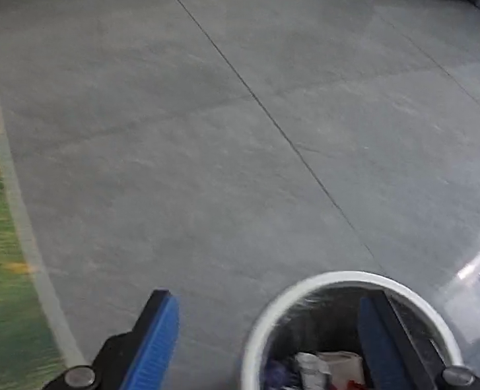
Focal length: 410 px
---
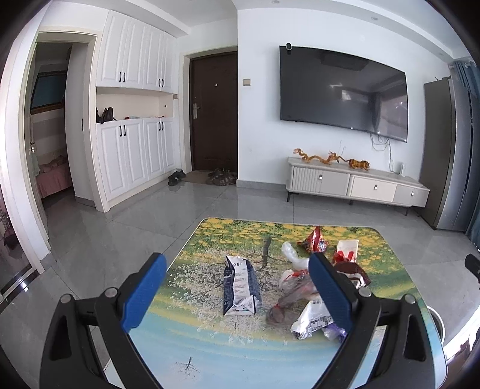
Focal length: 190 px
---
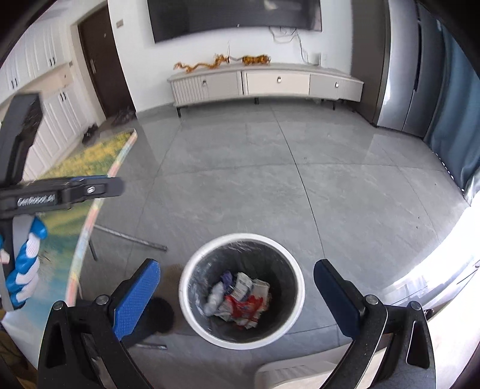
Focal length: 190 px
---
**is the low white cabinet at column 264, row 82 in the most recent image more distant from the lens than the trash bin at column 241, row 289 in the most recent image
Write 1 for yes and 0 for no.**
1

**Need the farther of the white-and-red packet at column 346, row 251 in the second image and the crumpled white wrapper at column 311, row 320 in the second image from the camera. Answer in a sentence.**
The farther one is the white-and-red packet.

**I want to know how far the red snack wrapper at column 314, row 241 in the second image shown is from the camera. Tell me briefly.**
Somewhere near 39.4 centimetres.

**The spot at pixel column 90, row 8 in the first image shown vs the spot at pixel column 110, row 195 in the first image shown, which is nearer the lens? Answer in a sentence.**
It's the spot at pixel column 110, row 195 in the first image shown.

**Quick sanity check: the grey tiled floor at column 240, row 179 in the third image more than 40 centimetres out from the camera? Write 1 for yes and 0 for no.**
1

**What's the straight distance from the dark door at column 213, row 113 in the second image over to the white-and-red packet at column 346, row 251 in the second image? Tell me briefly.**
Just about 270.1 centimetres.

